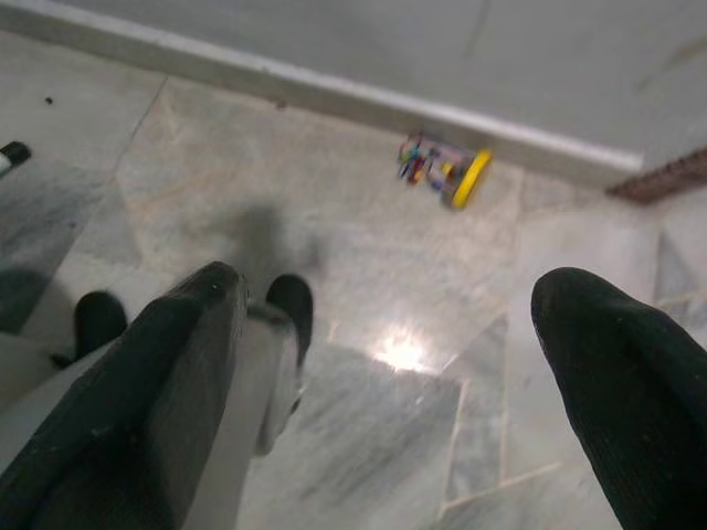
How much further away from here is pixel (243, 250) than pixel (607, 25) in cm?
Answer:
around 27.3 cm
Can you tell me whether pixel (632, 428) or pixel (665, 97) is closer to the camera?
Answer:
pixel (632, 428)
Work out how far pixel (644, 343) is from the camera's viewpoint. Measure in cm.
Answer:
around 6.7 cm
How far away does pixel (328, 358) sit from the point where this was shot in cm?
Answer:
around 63.3 cm
What's the depth of pixel (168, 75) in this frame in cm?
Answer:
around 67.4 cm
Pixel (607, 25) from pixel (328, 358), distance in cm?
Answer:
around 48.6 cm
